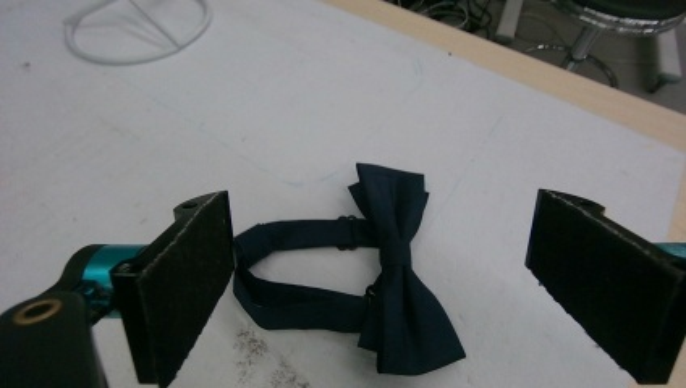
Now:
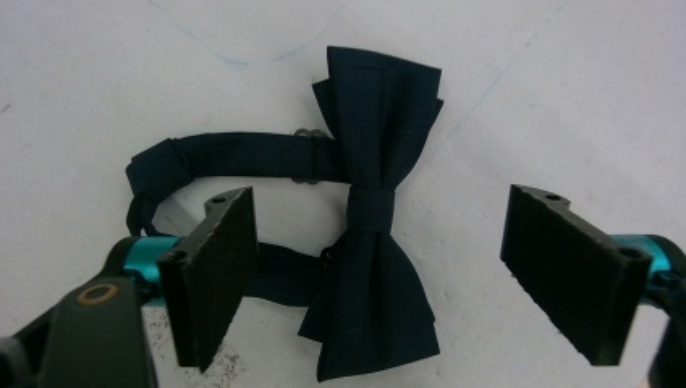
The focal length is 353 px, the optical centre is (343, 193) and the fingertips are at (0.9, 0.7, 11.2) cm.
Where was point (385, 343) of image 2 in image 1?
[423, 349]
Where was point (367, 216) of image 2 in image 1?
[394, 256]
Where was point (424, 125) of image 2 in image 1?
[421, 204]
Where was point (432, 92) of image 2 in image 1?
[421, 187]
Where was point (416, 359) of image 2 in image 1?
[449, 363]
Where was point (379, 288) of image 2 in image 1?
[411, 306]
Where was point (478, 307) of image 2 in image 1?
[486, 324]
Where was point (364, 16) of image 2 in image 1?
[372, 154]
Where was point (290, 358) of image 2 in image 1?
[350, 380]
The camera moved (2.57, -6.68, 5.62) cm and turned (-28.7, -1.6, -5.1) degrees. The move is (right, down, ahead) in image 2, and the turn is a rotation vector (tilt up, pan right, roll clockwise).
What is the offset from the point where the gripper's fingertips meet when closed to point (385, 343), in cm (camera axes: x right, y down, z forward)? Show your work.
Same point in image 1: (423, 349)
Lens distortion: small
With the camera's turn undone = (423, 349) rotated by (28.7, 1.6, 5.1) degrees = (421, 170)
Disparity in y = 170 - 343 = -173 px
Pixels from centre = 170 - 193 = -23 px
Depth = (focal length * move down - pixels from centre * move ahead) / disparity = (353 * (-6.68) - (-23) * 5.62) / (-173) = (-2358.04 - (-129.26)) / (-173) = -2228.78 / (-173) = 12.9 cm
Right of the camera = (x - centre x) * depth / focal length = (385 - 343) * 12.9 / 353 = 1.5 cm
Down from the camera = (y - centre y) * depth / focal length = (343 - 193) * 12.9 / 353 = 5.5 cm
Offset = (right, down, depth) - fingertips = (1.5, 5.5, 12.9) - (0.9, 0.7, 11.2) = (0.6, 4.8, 1.7) cm
Between the fingers? no
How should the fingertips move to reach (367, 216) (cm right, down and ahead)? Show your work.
Same point in image 1: (394, 256)
Lens distortion: small
With the camera's turn undone = (394, 256) rotated by (28.7, 1.6, 5.1) degrees = (408, 80)
Disparity in y = 80 - 216 = -136 px
Pixels from centre = 80 - 193 = -113 px
Depth = (focal length * move down - pixels from centre * move ahead) / disparity = (353 * (-6.68) - (-113) * 5.62) / (-136) = (-2358.04 - (-635.06)) / (-136) = -1722.98 / (-136) = 12.7 cm
Right of the camera = (x - centre x) * depth / focal length = (367 - 343) * 12.7 / 353 = 0.9 cm
Down from the camera = (y - centre y) * depth / focal length = (216 - 193) * 12.7 / 353 = 0.8 cm
Offset = (right, down, depth) - fingertips = (0.9, 0.8, 12.7) - (0.9, 0.7, 11.2) = (0.0, 0.1, 1.5) cm
Between the fingers? maybe
